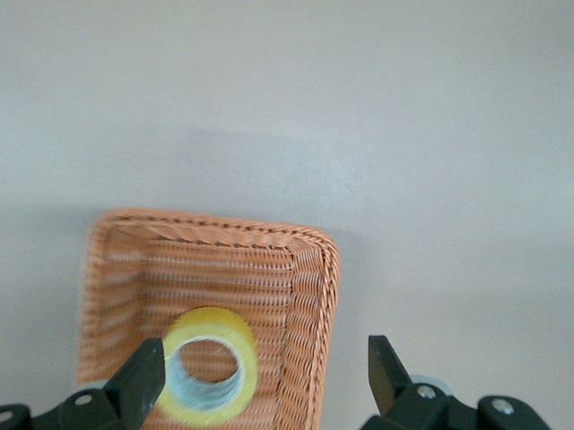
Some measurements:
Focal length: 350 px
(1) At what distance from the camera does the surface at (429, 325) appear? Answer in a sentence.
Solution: The surface at (429, 325) appears at a camera distance of 426 millimeters.
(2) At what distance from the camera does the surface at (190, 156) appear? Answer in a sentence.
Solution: The surface at (190, 156) appears at a camera distance of 388 millimeters.
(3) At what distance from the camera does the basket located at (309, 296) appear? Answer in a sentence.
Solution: The basket located at (309, 296) appears at a camera distance of 376 millimeters.
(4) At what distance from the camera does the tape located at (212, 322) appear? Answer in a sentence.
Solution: The tape located at (212, 322) appears at a camera distance of 360 millimeters.
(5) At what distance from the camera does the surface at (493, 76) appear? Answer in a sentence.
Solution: The surface at (493, 76) appears at a camera distance of 414 millimeters.
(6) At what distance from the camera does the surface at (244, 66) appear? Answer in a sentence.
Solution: The surface at (244, 66) appears at a camera distance of 387 millimeters.
